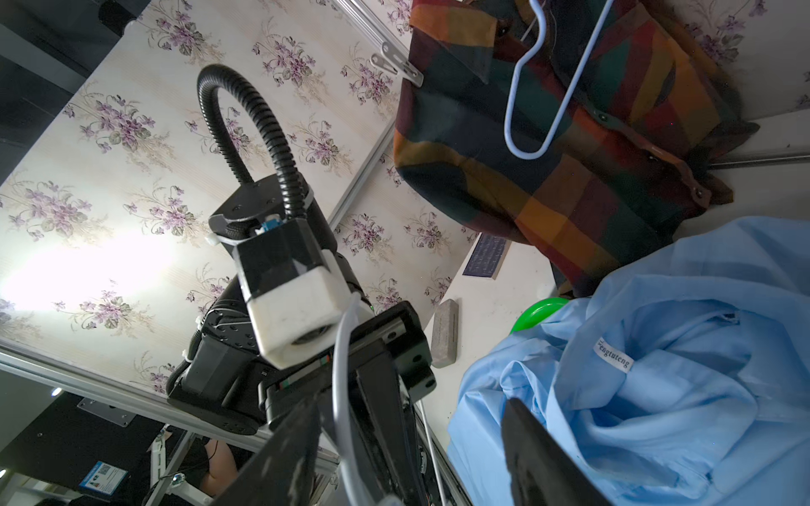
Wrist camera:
> If a person nudged the dark plaid shirt at (570, 153) into line with the gripper, toward which side of the image would they nudge it?
Left
> How far should the pale clothespin at (396, 64) move left/right, up/down and forward/back, in the camera's frame, to reach where the dark plaid shirt at (570, 153) is? Use cm. No need to be exact.
22 cm right / 6 cm down / 8 cm forward
> With respect to the picture, does the pale clothespin at (396, 64) head down or up to reach the light blue shirt at (657, 372)?
Down
> Judging by the picture, is the gripper right of the light blue shirt at (657, 372) or left of it?
Left
